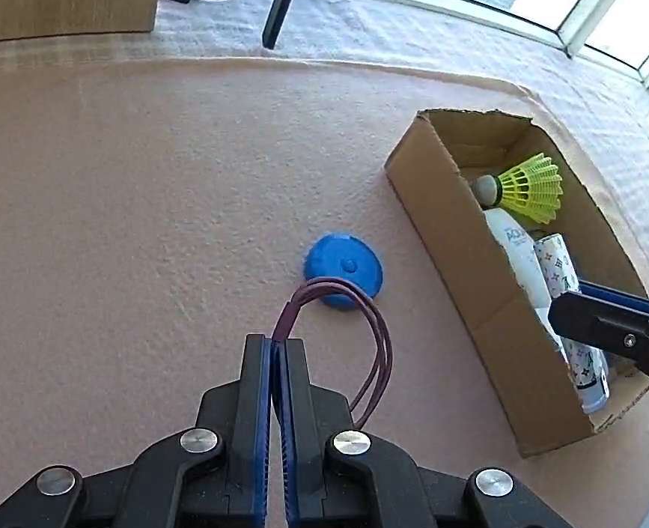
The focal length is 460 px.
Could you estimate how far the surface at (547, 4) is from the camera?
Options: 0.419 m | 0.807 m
0.807 m
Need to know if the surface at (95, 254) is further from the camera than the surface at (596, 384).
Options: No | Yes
Yes
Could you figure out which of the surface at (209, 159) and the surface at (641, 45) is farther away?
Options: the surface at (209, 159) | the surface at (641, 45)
the surface at (641, 45)
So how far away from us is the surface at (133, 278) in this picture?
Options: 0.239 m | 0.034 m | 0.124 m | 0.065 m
0.239 m
